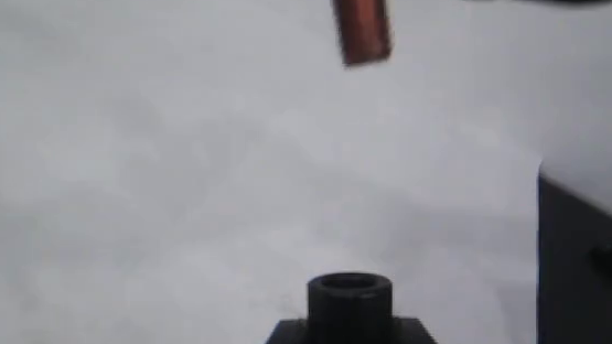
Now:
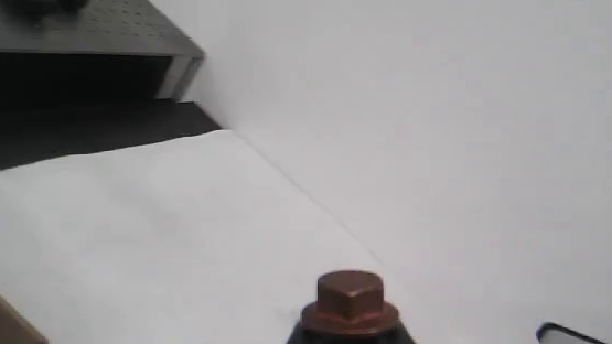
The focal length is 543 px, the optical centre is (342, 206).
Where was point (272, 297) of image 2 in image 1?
[120, 120]
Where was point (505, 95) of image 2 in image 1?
out of view
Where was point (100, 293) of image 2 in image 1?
out of view
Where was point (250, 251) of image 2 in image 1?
[85, 78]
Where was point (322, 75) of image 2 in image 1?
out of view
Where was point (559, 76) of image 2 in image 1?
out of view
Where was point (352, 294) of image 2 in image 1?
moved
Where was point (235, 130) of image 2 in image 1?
out of view
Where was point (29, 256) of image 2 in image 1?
out of view
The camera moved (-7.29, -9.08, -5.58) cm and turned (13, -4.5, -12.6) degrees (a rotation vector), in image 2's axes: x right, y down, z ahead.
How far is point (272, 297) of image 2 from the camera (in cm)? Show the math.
In image 1: (120, 120)
Lens distortion: small
Corrected for the turn = (120, 120) rotated by (-13, 4.5, 12.6) degrees = (181, 204)
Parallax in y = 204 - 297 = -93 px
Pixels from centre = 204 - 206 = -2 px
Depth = (focal length * move down - pixels from centre * move ahead) / parallax = (543 * (-9.08) - (-2) * (-5.58)) / (-93) = (-4930.44 - 11.16) / (-93) = -4941.6 / (-93) = 53.1 cm
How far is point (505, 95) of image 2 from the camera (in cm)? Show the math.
In image 1: out of view, so can't triangulate
Depth by eye ≈ 58.5 cm
